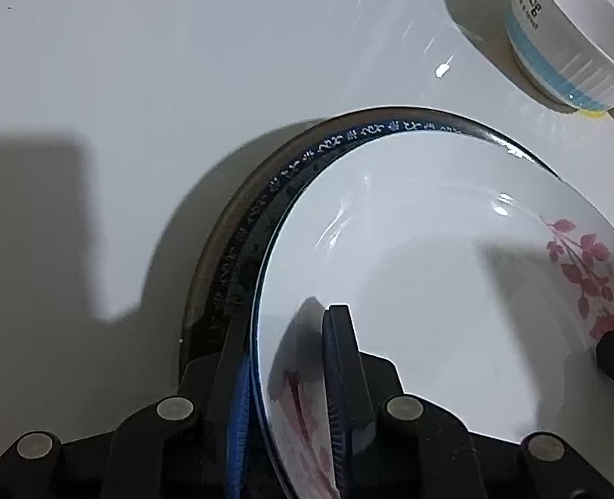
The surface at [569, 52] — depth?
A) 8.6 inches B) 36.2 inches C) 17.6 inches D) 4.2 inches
A)
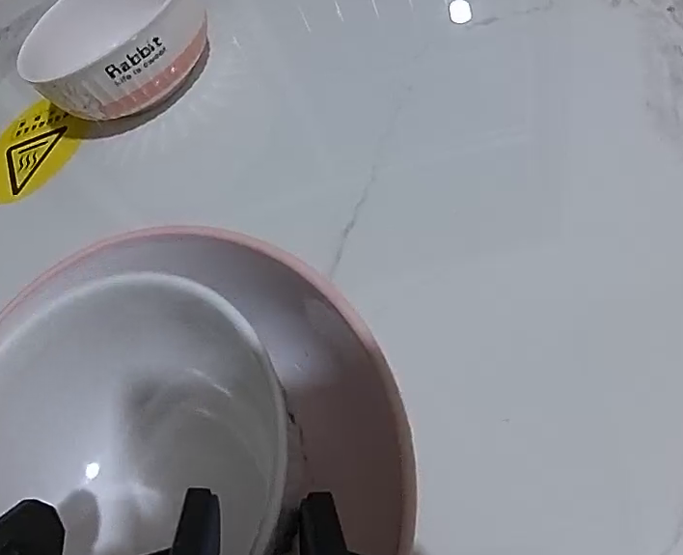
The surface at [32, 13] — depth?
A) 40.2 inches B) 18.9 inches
B)
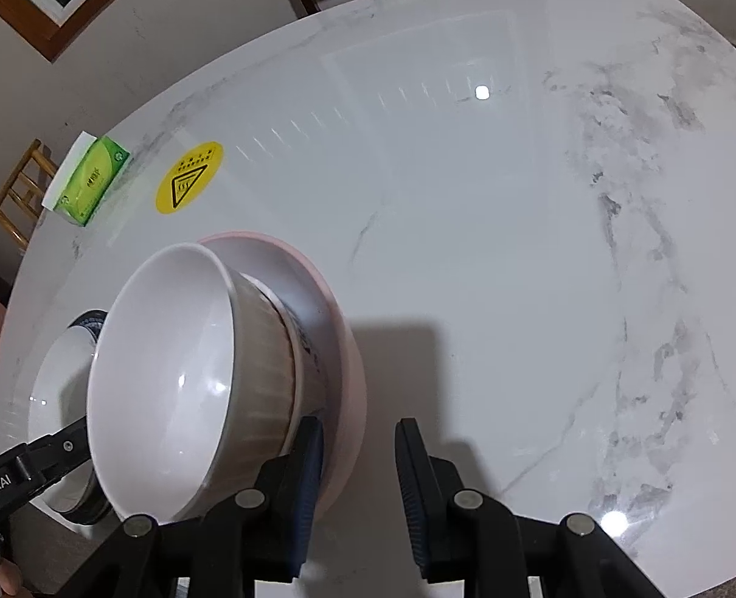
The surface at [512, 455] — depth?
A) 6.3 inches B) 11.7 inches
A)
